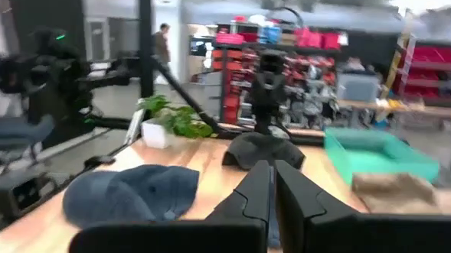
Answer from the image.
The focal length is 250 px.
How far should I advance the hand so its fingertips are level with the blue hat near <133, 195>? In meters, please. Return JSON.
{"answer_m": 0.186}

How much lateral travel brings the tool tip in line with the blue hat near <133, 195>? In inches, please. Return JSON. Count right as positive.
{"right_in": -6.3}

